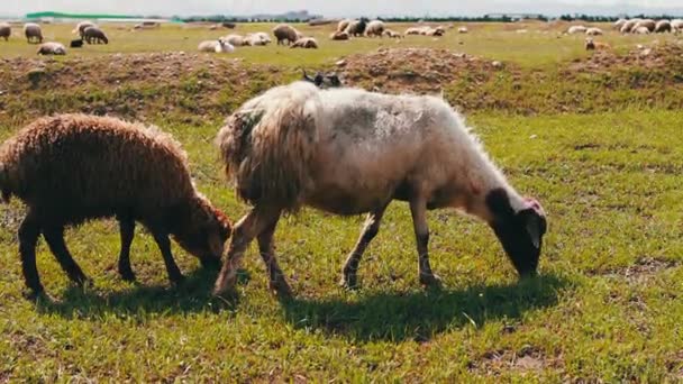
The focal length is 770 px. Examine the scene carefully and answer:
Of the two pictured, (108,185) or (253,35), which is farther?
(253,35)

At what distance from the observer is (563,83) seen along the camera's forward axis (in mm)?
21031

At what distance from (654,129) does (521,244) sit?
10.6m

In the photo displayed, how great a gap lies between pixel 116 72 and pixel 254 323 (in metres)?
14.9

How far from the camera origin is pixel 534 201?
8250 millimetres

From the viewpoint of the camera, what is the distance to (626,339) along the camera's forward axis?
6258 mm

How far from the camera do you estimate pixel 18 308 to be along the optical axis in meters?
6.95

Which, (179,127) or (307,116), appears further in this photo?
(179,127)

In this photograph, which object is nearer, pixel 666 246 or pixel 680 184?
pixel 666 246

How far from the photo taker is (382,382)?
18.3 feet

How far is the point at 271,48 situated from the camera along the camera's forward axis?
99.9ft

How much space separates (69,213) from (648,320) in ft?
17.8

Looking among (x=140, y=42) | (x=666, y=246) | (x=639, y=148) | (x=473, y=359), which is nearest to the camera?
(x=473, y=359)

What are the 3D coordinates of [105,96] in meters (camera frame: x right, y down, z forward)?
(-5.72, -2.32, 18.69)

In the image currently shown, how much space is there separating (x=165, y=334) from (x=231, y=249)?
4.40 ft

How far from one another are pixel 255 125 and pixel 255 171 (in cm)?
44

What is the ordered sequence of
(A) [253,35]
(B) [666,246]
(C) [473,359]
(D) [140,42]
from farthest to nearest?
(A) [253,35]
(D) [140,42]
(B) [666,246]
(C) [473,359]

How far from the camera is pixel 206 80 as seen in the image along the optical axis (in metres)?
19.8

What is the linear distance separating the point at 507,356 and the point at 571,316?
38.7 inches

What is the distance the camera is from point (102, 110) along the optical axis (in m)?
18.2

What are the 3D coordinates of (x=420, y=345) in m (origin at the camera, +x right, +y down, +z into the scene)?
(0.64, 1.24, 6.23)

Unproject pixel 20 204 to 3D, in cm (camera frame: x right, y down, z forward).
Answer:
(-432, 17, 1040)

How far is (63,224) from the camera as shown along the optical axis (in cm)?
752
